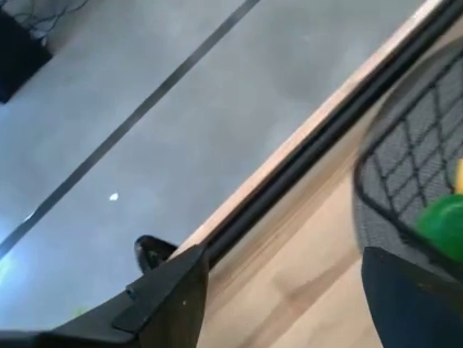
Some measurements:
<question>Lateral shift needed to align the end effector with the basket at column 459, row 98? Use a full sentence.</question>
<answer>Measured sideways from the fingers, the position of the basket is 17.2 cm right.</answer>
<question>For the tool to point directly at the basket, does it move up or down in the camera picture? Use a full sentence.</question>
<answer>In the wrist camera frame, the gripper points at the basket by going up.</answer>
